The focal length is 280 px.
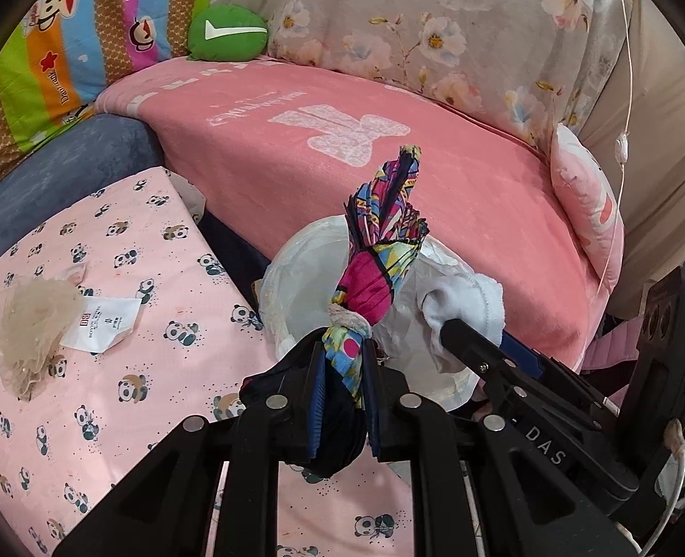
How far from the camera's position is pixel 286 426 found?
0.229 ft

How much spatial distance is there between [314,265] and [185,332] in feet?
0.626

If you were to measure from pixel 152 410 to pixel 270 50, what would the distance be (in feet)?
4.289

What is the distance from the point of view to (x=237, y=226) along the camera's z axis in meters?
0.545

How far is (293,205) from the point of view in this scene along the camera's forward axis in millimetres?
436

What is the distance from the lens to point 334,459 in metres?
0.099

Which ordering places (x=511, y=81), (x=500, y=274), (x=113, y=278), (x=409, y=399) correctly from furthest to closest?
(x=511, y=81), (x=500, y=274), (x=113, y=278), (x=409, y=399)

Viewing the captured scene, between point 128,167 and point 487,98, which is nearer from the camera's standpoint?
point 128,167

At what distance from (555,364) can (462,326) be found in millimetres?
83

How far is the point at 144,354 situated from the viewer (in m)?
0.208

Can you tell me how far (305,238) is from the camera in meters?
0.312

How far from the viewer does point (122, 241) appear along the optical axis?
0.901 ft

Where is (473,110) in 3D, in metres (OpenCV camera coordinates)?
(0.443, -0.567, 0.731)

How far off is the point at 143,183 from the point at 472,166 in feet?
2.051

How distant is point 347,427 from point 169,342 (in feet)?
0.676

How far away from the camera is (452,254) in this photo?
0.344 meters

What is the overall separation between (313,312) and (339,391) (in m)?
0.342

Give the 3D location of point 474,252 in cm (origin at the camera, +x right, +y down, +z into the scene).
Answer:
(18.2, -3.5, 34.9)

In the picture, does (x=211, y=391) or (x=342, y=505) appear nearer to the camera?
(x=342, y=505)

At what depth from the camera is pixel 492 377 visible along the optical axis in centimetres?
11.3

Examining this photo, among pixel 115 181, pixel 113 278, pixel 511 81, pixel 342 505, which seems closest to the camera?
pixel 342 505

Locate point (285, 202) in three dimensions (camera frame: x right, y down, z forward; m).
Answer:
(-0.095, -0.126, 0.442)

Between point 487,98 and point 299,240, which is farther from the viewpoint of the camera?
point 487,98
